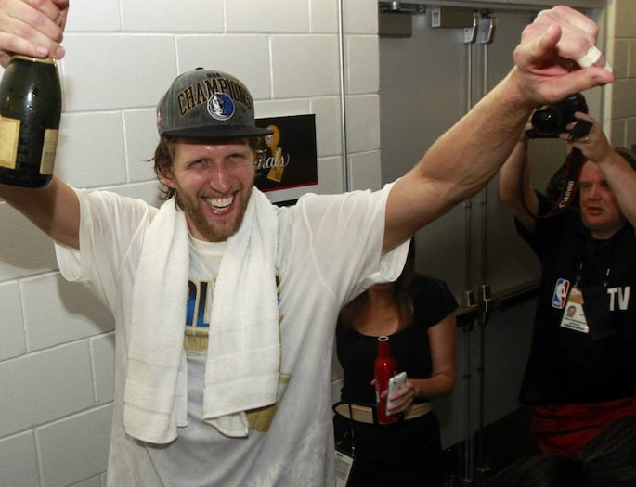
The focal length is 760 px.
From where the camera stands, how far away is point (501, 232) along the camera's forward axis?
12.7 feet

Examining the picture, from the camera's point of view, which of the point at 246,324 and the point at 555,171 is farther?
the point at 555,171

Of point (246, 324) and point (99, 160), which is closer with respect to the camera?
point (246, 324)

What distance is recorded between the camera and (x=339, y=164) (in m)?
2.81

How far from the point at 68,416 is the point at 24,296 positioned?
0.39m

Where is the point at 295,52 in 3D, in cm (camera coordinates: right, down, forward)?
(-8, -65, 262)

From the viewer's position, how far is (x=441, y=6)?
329 cm

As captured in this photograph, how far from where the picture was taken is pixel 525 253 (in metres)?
4.04

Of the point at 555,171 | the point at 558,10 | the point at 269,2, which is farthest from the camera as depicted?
the point at 555,171

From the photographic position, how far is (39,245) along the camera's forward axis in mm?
2071

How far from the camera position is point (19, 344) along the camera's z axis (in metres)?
2.06

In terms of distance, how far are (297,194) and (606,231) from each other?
3.66 feet

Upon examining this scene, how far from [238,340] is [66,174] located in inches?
31.8

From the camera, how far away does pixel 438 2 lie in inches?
126

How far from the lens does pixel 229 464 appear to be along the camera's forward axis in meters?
1.62

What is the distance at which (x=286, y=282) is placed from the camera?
1.67 meters

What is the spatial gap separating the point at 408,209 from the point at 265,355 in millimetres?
432

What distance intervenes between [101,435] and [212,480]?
2.57 ft

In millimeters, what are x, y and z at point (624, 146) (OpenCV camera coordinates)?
(1747, -555, 4407)

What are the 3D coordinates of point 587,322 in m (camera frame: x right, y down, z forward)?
(0.95, 0.28, 2.72)

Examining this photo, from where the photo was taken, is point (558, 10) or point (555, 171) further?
point (555, 171)

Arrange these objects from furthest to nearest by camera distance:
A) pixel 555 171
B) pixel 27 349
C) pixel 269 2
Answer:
pixel 555 171 > pixel 269 2 > pixel 27 349

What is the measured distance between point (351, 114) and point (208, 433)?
1546 millimetres
